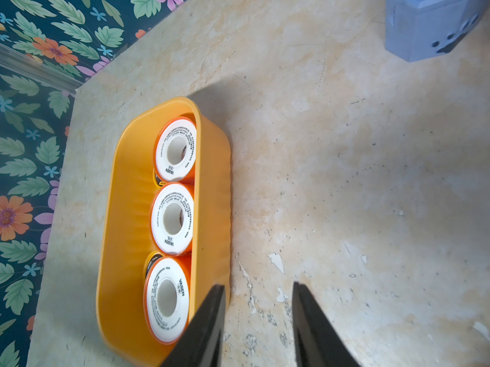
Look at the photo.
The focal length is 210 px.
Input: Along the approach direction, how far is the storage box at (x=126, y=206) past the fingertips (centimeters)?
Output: 17 centimeters.
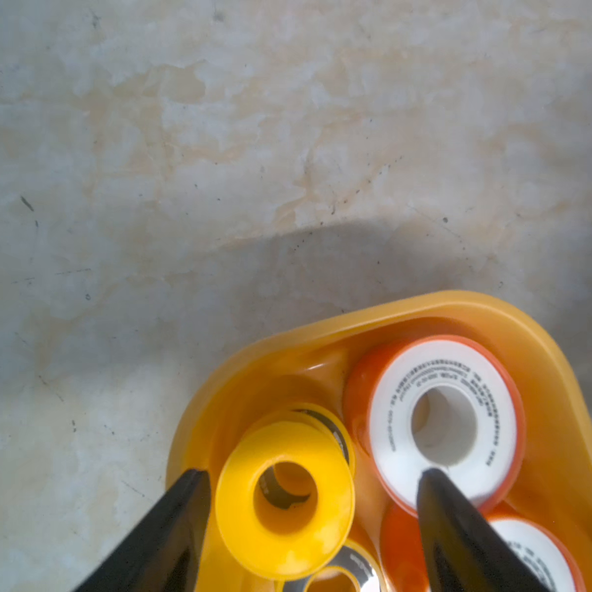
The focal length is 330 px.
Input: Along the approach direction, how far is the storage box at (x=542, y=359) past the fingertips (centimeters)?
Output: 5 centimeters.
